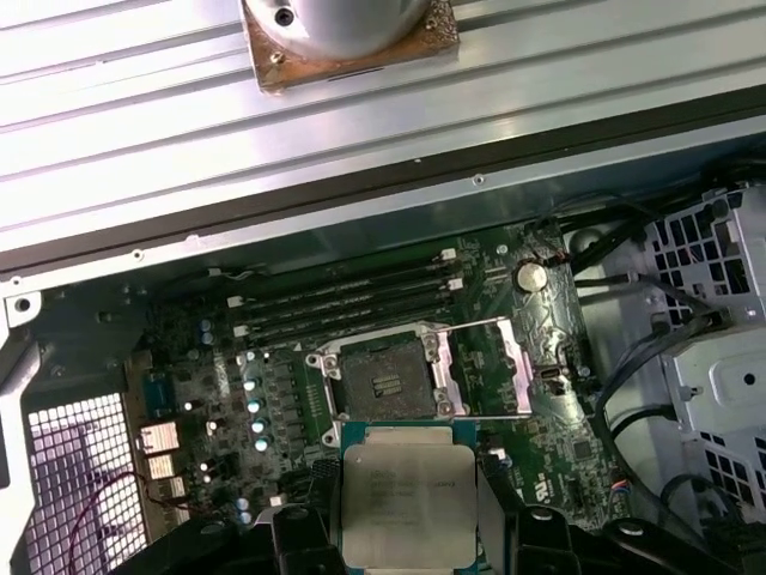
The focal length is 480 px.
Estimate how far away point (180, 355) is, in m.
0.332
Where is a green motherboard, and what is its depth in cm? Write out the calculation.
Pixel: (267, 359)
Edges: (178, 440), (590, 371)
Apparent span = √((590 - 178)² + (440 - 371)²) = 418 px
Physical span ≈ 28.3 cm
Depth = focal length × physical span / apparent span = 480 × 28.3 / 418 = 32.5 cm
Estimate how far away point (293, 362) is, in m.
0.330
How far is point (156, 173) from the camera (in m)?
0.362
